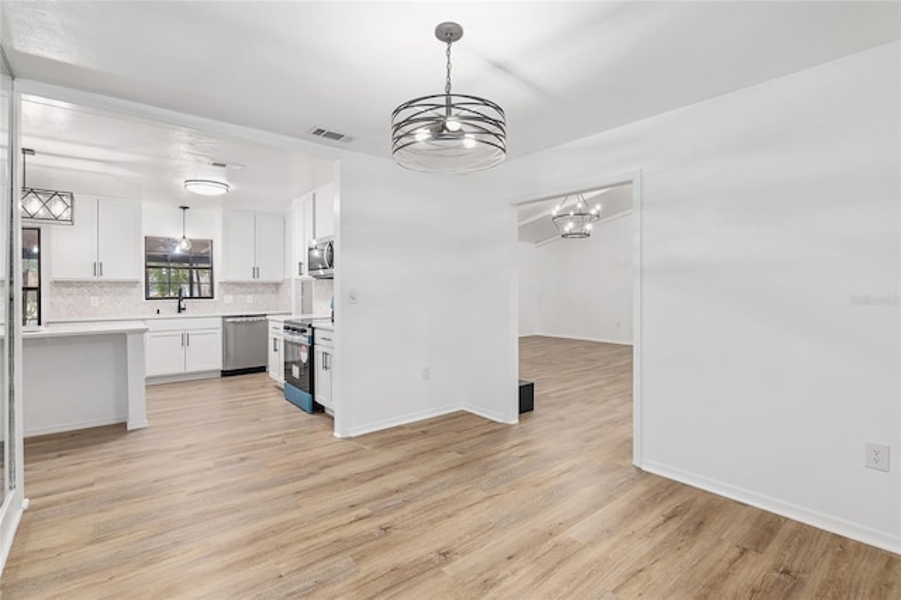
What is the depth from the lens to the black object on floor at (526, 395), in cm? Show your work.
Opposite edges: (526, 380), (526, 413)
Real size parallel to the image plane: about 34.8 cm
Apparent size = 413 - 380 = 33 px
Focal length: about 430 px
Depth = focal length * real size / apparent size = 430 * 34.8 / 33 = 453.5 cm
